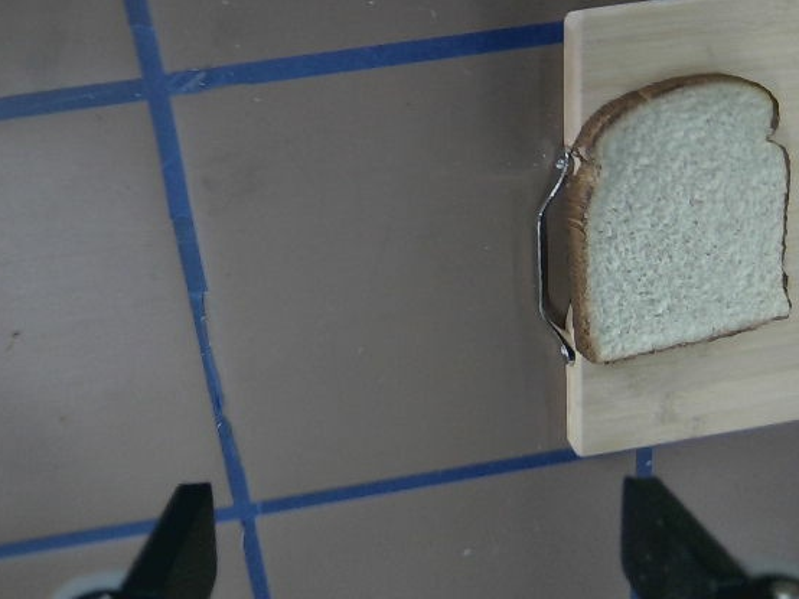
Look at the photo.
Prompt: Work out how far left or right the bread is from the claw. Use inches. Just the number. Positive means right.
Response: 5.3

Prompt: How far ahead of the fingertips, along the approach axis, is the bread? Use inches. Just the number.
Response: 6.4

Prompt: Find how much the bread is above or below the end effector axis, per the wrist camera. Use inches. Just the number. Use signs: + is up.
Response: 2.9

